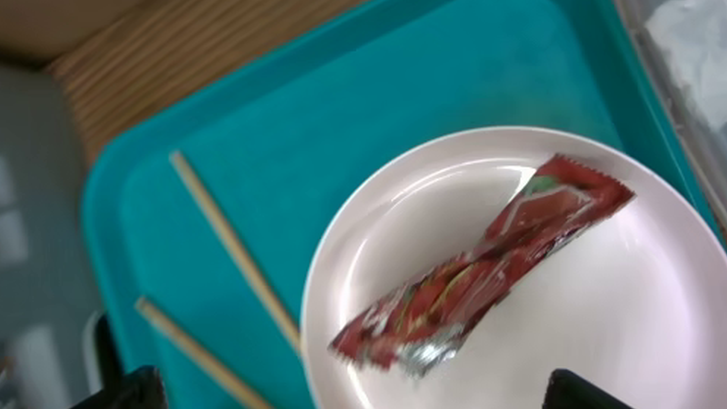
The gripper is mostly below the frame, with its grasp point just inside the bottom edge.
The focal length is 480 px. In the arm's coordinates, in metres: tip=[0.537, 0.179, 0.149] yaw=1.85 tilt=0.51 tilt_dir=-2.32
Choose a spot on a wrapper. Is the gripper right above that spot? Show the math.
Wrapper: pixel (409, 332)
Going straight down, the gripper lands at: (426, 301)
Offset right in the picture ≈ -0.007 m
Offset up in the picture ≈ -0.015 m
Picture right, in the arm's axes = (cos(yaw), sin(yaw)) = (cos(1.85), sin(1.85)) = (-0.276, 0.961)
Picture up, in the arm's axes = (-sin(yaw), cos(yaw)) = (-0.961, -0.276)
Move = offset right * picture right + offset up * picture up = -0.007 * (-0.276, 0.961) + (-0.015) * (-0.961, -0.276) = (0.016, -0.003) m
New position = tip + move = (0.537, 0.179) + (0.016, -0.003) = (0.553, 0.176) m
Distance to move = sqrt(0.016^2 + (-0.003)^2) = 0.016 m
Lined up (within 0.02 m)? 0.016 < 0.02, so yes
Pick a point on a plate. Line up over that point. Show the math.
Plate: pixel (625, 311)
Going straight down, the gripper lands at: (426, 301)
Offset right in the picture ≈ 0.084 m
Offset up in the picture ≈ -0.005 m
Picture right, in the arm's axes = (cos(yaw), sin(yaw)) = (cos(1.85), sin(1.85)) = (-0.276, 0.961)
Picture up, in the arm's axes = (-sin(yaw), cos(yaw)) = (-0.961, -0.276)
Move = offset right * picture right + offset up * picture up = 0.084 * (-0.276, 0.961) + (-0.005) * (-0.961, -0.276) = (-0.018, 0.082) m
New position = tip + move = (0.537, 0.179) + (-0.018, 0.082) = (0.519, 0.261) m
Distance to move = sqrt((-0.018)^2 + 0.082^2) = 0.084 m
Lined up before the move (within 0.02 m)? 0.084 >= 0.02, so no
